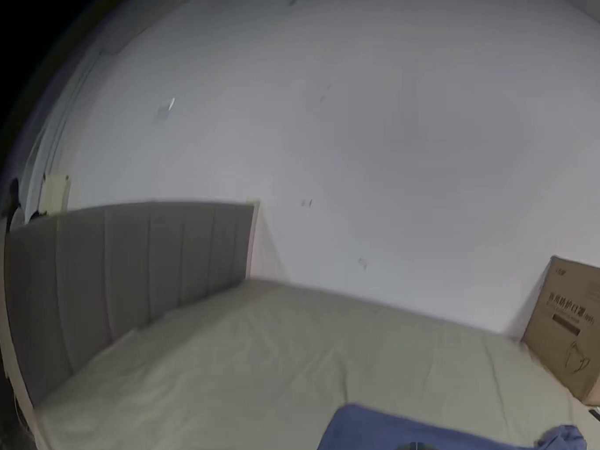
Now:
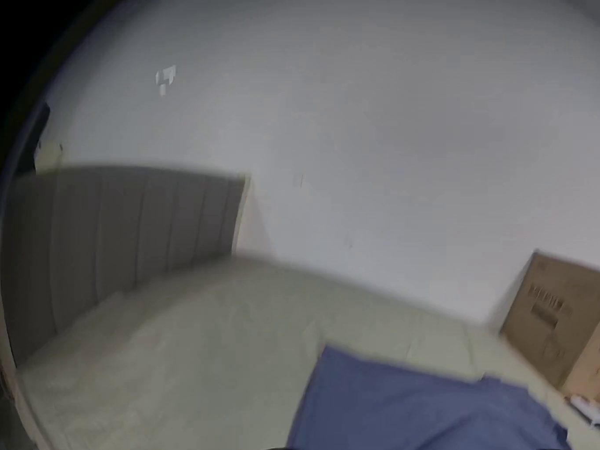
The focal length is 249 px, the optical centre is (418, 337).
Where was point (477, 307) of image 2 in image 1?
[496, 316]
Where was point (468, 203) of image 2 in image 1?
[480, 212]
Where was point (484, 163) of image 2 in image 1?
[493, 169]
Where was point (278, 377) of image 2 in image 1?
[297, 415]
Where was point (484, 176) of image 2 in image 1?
[495, 183]
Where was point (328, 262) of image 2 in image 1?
[343, 282]
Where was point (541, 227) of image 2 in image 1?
[557, 230]
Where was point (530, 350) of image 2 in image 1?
[553, 360]
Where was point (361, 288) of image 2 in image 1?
[378, 307]
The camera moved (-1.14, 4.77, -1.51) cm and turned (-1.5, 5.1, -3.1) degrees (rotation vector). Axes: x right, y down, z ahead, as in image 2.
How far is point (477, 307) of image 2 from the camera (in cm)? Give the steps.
In image 1: (496, 316)
Lens distortion: small
Without the rotation = (496, 316) rotated by (1.5, -5.1, 3.1) degrees = (474, 314)
Disparity in y = 314 − 307 = 7 px, too small to triangulate
Depth by eye ≈ 134.9 cm
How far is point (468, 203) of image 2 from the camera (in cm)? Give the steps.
In image 1: (480, 212)
Lens distortion: too large to triangulate
Depth by eye ≈ 109.8 cm
